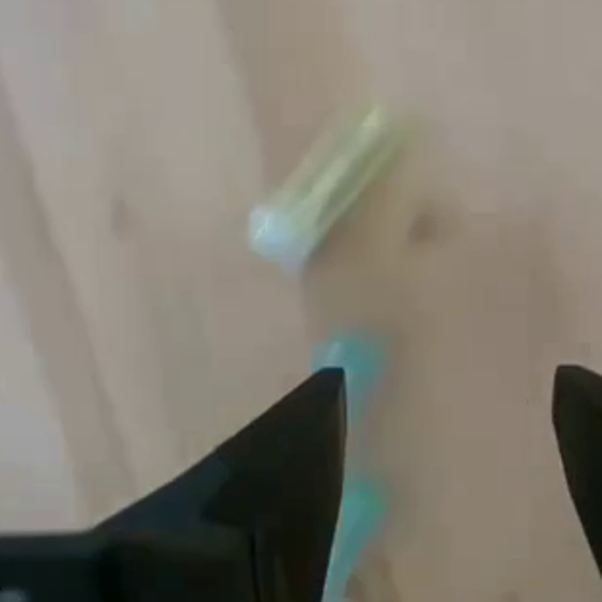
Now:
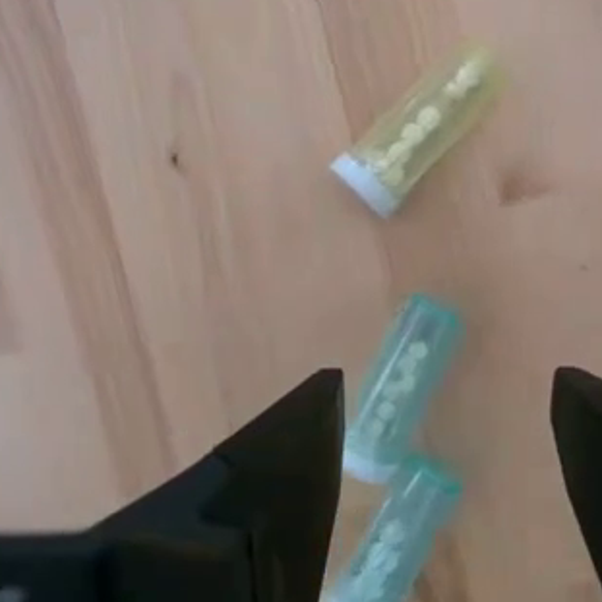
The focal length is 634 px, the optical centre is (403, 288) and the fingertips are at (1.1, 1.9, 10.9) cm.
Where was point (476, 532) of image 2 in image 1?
[404, 548]
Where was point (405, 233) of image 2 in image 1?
[322, 275]
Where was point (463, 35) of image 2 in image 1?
[367, 93]
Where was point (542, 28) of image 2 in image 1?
[438, 81]
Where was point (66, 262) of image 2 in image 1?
[31, 312]
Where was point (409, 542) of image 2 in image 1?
[338, 560]
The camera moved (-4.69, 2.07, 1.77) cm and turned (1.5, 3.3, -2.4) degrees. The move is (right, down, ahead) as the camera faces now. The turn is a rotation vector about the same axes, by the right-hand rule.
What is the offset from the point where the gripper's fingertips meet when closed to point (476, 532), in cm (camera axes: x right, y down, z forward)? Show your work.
Same point in image 1: (404, 548)
Lens distortion: small
Without the rotation = (404, 548) rotated by (-1.5, -3.3, 2.4) degrees = (356, 567)
Parallax in x = 356 − 476 = -120 px
Pixels from centre = 356 − 403 = -47 px
Depth = (focal length × move right − pixels from centre × move ahead) / parallax = (634 × (-4.69) − (-47) × 1.77) / (-120) = (-2973.46 − (-83.19)) / (-120) = -2890.27 / (-120) = 24.1 cm
Right of the camera = (x − centre x) × depth / focal length = (476 − 403) × 24.1 / 634 = 2.8 cm
Down from the camera = (y − centre y) × depth / focal length = (532 − 288) × 24.1 / 634 = 9.3 cm
From the fingertips = (right, down, depth) − fingertips = (2.8, 9.3, 24.1) − (1.1, 1.9, 10.9) = (1.7, 7.4, 13.2) cm
Would closing now pinch that exact spot? no
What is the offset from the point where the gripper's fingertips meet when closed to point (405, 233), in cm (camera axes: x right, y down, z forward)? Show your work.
Same point in image 1: (322, 275)
Lens distortion: small
Without the rotation = (322, 275) rotated by (-1.5, -3.3, 2.4) degrees = (285, 287)
Parallax in x = 285 − 405 = -120 px
Pixels from centre = 285 − 403 = -118 px
Depth = (focal length × move right − pixels from centre × move ahead) / parallax = (634 × (-4.69) − (-118) × 1.77) / (-120) = (-2973.46 − (-208.86)) / (-120) = -2764.6 / (-120) = 23.0 cm
Right of the camera = (x − centre x) × depth / focal length = (405 − 403) × 23.0 / 634 = 0.1 cm
Down from the camera = (y − centre y) × depth / focal length = (233 − 288) × 23.0 / 634 = -2.0 cm
From the fingertips = (right, down, depth) − fingertips = (0.1, -2.0, 23.0) − (1.1, 1.9, 10.9) = (-1.0, -3.9, 12.1) cm
Would closing now pinch that exact spot? no
